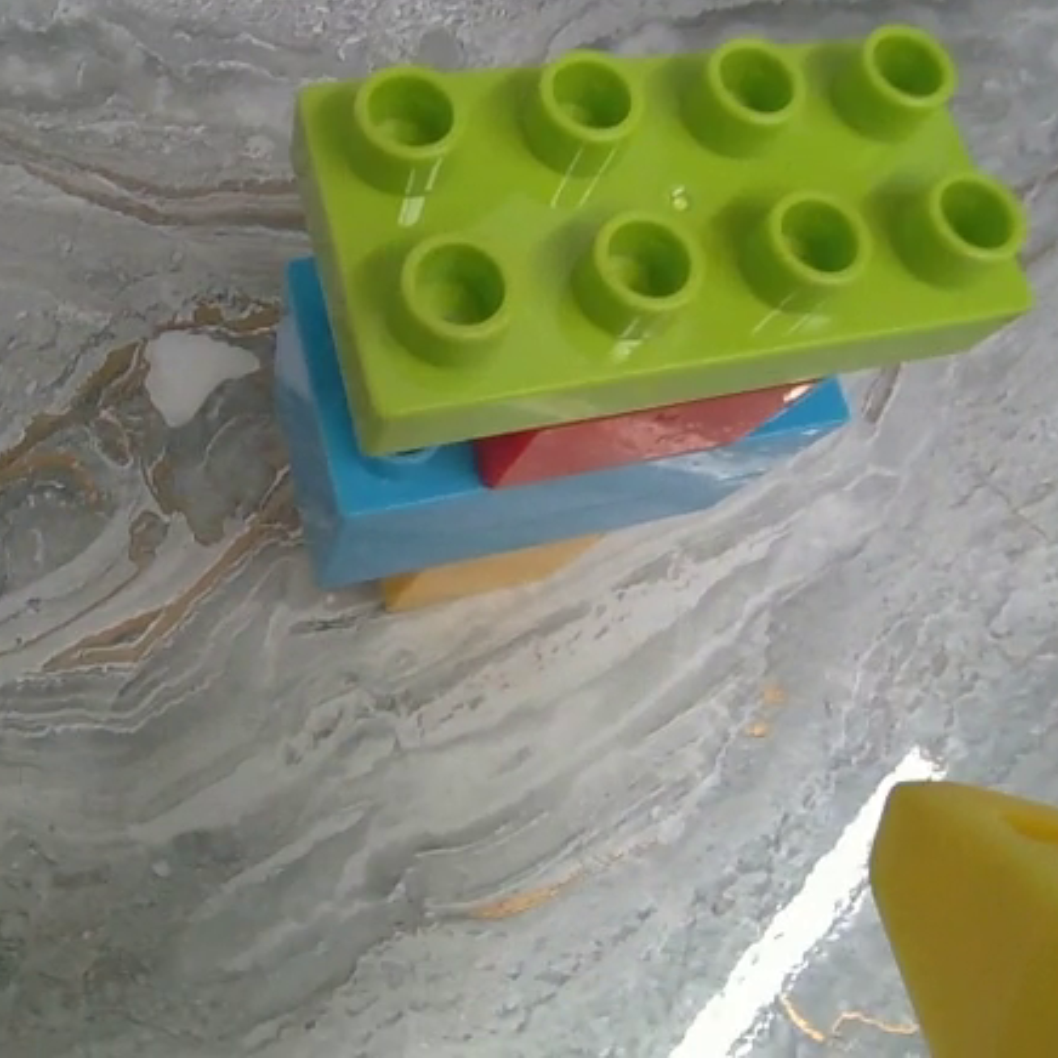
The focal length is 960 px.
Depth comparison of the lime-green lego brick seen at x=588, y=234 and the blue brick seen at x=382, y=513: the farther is the blue brick.
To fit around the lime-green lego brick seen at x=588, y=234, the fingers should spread 0.032 meters.
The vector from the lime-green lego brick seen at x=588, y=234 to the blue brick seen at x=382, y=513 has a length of 0.037 meters.
